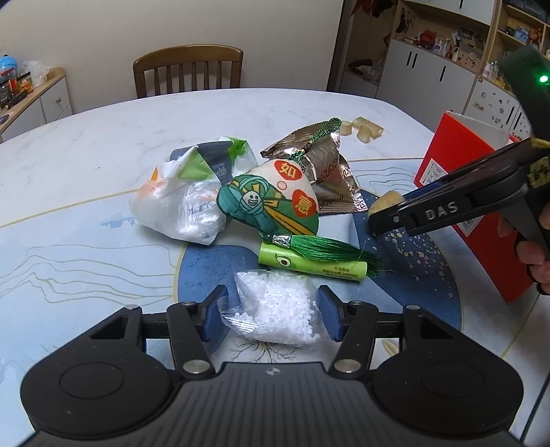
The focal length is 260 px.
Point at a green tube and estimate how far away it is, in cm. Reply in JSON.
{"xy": [272, 255], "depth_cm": 18.1}
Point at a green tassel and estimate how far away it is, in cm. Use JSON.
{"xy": [312, 247], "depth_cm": 18.0}
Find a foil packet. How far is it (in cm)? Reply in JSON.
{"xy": [312, 146], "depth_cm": 22.0}
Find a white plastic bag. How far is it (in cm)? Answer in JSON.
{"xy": [174, 204], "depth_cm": 17.7}
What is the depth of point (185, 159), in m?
0.177
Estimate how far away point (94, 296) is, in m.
0.152
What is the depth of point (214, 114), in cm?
37.1
